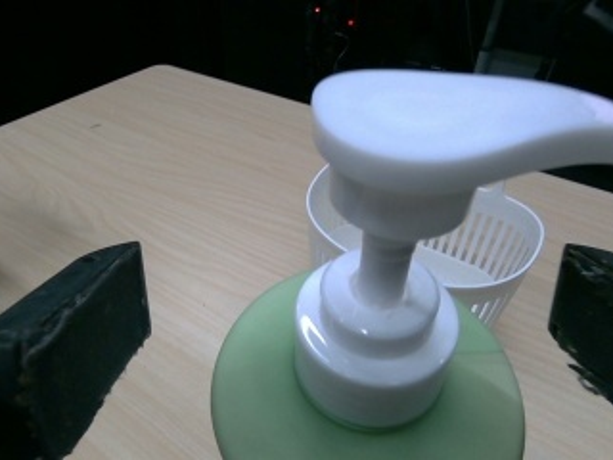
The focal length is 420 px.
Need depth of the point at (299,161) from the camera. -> The point at (299,161) sits about 20.4 inches away.
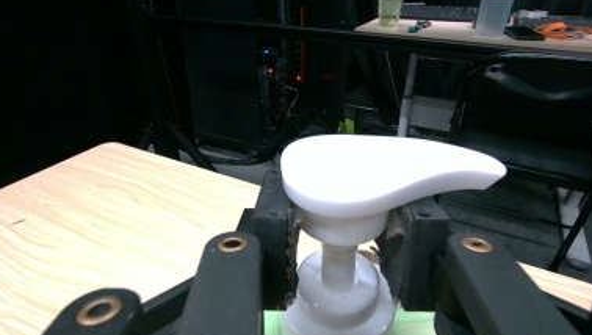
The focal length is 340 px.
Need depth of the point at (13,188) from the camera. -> The point at (13,188) sits about 21.2 inches away.
